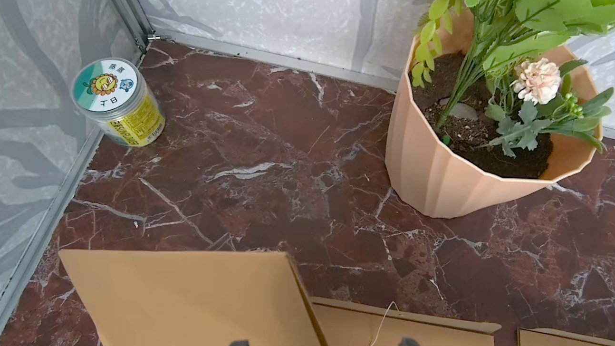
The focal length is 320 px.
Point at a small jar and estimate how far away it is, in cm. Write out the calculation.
Pixel: (112, 95)
Endpoints: (97, 125), (143, 79)
Span in the image = sqrt((143 - 97)**2 + (125 - 79)**2) = 65 px
Actual span ~ 7.9 cm
Depth = focal length * actual span / span in the image = 320 * 7.9 / 65 = 38.9 cm
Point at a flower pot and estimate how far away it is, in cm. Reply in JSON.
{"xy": [439, 182], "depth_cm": 33.5}
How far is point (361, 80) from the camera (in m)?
0.546
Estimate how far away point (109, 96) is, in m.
0.397
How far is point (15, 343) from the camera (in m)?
0.366
